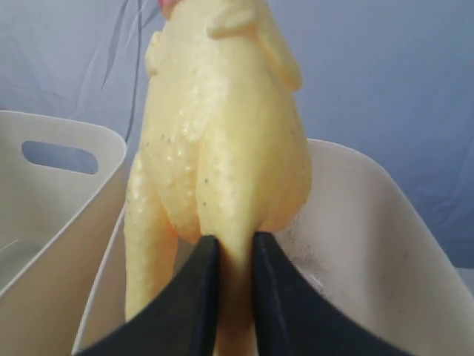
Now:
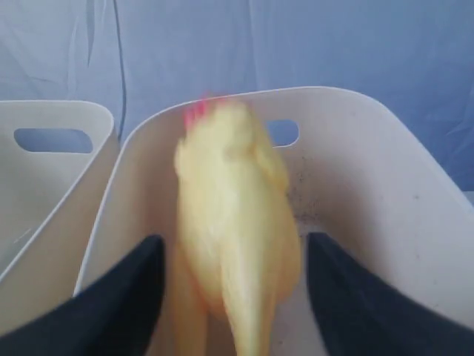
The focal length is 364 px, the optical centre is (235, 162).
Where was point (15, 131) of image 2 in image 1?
[23, 143]
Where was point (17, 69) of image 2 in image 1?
[31, 81]
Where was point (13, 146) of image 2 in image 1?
[18, 157]
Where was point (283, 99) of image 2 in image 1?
hidden
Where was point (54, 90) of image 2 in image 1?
[64, 106]
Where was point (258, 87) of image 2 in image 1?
hidden
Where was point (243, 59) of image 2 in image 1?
hidden
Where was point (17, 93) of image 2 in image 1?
[26, 103]
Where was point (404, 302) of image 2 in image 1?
on the gripper
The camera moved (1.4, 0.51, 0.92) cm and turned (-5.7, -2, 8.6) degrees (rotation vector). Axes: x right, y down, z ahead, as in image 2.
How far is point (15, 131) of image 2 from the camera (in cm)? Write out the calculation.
Same point in image 1: (23, 143)
Lens distortion: small
Corrected for the turn = (23, 143) rotated by (5.7, 2, -8.6) degrees = (35, 138)
Disparity in x = 35 - 15 = 20 px
Pixels from centre = 35 - 235 = -200 px
Depth = (focal length * move right - pixels from centre * move ahead) / disparity = (364 * 1.4 - (-200) * 0.92) / 20 = (509.6 - (-184)) / 20 = 693.6 / 20 = 34.7 cm
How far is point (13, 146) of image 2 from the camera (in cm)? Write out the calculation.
Same point in image 1: (18, 157)
Lens distortion: small
Corrected for the turn = (18, 157) rotated by (5.7, 2, -8.6) degrees = (33, 152)
Disparity in x = 33 - 13 = 20 px
Pixels from centre = 33 - 235 = -202 px
Depth = (focal length * move right - pixels from centre * move ahead) / disparity = (364 * 1.4 - (-202) * 0.92) / 20 = (509.6 - (-185.84)) / 20 = 695.44 / 20 = 34.8 cm
